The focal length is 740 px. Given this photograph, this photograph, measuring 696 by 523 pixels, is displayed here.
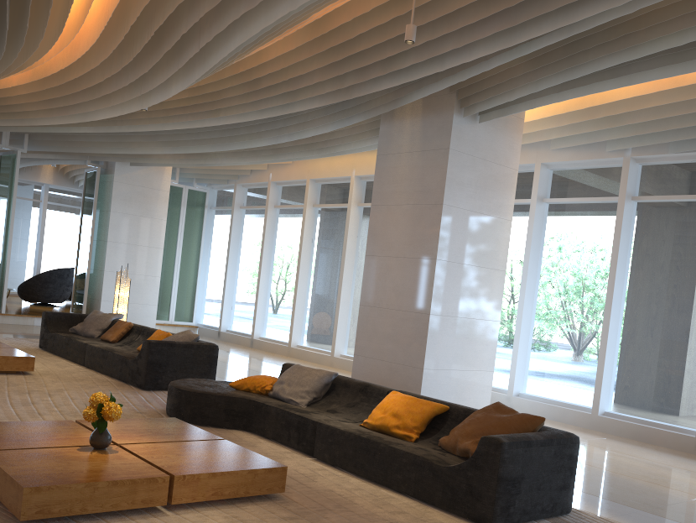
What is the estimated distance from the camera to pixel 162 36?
27.5 feet

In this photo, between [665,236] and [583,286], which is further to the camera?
[583,286]

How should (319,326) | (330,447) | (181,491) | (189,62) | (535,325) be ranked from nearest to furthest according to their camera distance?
(181,491) < (330,447) < (189,62) < (535,325) < (319,326)

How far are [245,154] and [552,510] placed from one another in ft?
32.7

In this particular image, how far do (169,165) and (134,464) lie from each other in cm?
1171

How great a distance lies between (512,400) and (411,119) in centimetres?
417

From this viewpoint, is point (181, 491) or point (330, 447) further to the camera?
point (330, 447)

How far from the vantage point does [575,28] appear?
5639 mm

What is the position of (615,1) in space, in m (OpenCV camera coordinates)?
(1.80, -1.75, 5.08)

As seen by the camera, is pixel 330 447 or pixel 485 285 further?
pixel 485 285

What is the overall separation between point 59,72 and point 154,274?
6242 millimetres

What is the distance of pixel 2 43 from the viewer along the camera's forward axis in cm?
930

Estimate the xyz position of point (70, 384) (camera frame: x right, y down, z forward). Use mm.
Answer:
(-3105, 1374, 8394)

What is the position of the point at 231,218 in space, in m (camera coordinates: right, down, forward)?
(-2.58, -0.94, 16.86)

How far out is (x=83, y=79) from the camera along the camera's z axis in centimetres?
1070

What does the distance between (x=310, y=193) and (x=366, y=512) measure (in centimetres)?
1057

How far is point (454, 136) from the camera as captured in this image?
8.47 meters

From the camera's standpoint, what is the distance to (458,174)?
8.54m

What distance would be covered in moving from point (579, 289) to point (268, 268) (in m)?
7.60

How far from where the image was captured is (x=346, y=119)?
9716 mm

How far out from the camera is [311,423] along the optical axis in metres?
6.02

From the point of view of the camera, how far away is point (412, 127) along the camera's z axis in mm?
8954

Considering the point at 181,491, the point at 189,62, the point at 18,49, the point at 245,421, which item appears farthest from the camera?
the point at 18,49
